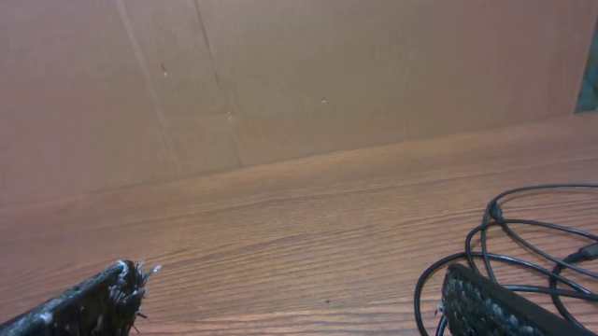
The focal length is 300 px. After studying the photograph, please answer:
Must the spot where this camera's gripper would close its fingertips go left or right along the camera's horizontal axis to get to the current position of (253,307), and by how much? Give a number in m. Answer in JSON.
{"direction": "left", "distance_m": 0.045}

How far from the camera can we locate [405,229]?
14.92 inches

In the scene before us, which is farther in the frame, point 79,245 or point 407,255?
point 79,245

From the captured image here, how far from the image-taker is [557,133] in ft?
1.73

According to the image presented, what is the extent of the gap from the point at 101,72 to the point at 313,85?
1.373ft

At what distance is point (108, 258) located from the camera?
449 mm

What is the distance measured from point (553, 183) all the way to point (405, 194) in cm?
19.0

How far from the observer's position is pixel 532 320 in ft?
0.20

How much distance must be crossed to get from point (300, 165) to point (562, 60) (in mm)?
516

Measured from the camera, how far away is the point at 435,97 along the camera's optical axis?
1.911 feet

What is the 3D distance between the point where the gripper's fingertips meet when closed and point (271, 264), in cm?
29.0

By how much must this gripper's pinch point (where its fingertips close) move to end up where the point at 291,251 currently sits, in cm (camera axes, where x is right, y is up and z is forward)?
(-0.7, -7.3, 28.9)

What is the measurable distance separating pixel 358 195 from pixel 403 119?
0.736 ft

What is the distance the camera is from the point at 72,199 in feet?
2.27

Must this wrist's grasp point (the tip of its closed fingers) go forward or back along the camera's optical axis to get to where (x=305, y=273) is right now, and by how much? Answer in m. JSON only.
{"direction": "forward", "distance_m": 0.252}

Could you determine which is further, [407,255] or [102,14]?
[102,14]

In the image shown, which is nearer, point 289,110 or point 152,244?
point 152,244

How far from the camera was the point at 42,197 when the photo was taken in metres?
0.72

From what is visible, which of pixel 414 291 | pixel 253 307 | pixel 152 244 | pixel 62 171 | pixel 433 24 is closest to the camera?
pixel 414 291

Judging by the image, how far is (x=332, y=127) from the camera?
24.28 inches

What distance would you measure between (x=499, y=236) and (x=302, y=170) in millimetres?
340

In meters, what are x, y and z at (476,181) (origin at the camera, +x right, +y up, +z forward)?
(0.264, -0.022, 0.440)

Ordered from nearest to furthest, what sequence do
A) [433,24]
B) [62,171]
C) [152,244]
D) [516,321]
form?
[516,321]
[152,244]
[433,24]
[62,171]

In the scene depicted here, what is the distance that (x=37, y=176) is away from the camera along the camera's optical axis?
69.6 centimetres

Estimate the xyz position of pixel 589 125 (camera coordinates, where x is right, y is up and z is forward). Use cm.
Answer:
(51.5, 7.2, 52.8)

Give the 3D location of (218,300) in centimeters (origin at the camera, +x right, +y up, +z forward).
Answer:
(-8.7, -14.8, 33.4)

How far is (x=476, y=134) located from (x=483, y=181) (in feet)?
0.60
